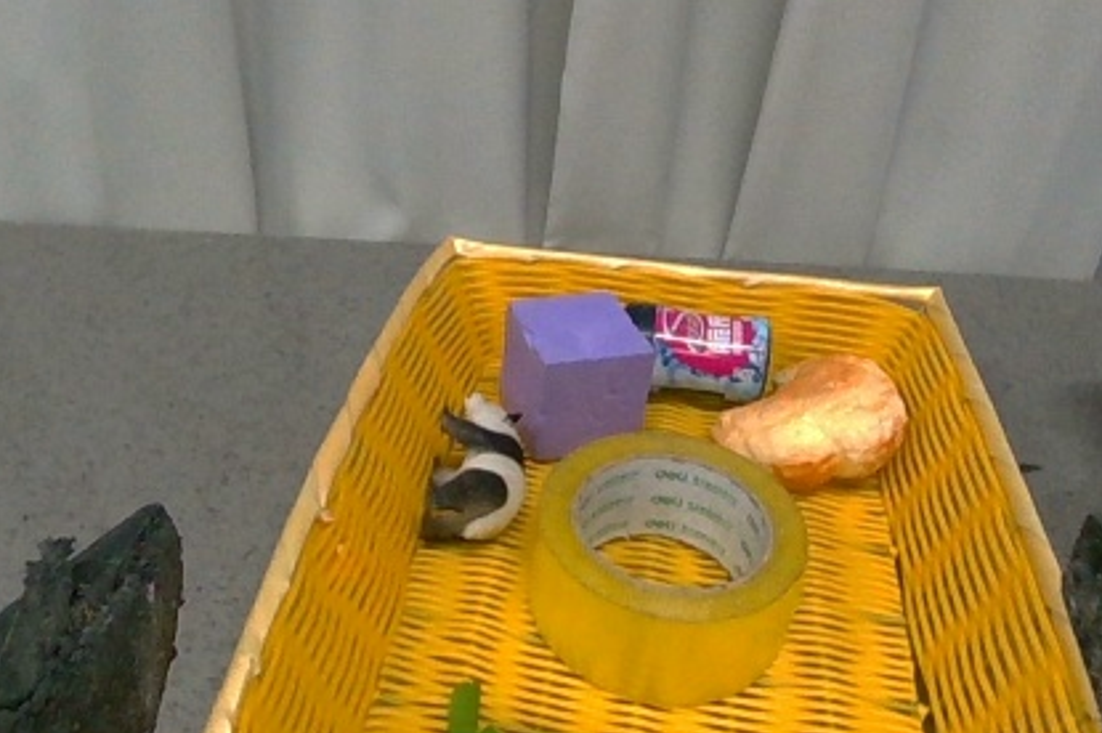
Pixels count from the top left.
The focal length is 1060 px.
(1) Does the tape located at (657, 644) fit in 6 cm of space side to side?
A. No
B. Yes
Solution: A. No
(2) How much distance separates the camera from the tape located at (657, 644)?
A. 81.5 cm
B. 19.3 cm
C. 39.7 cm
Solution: C. 39.7 cm
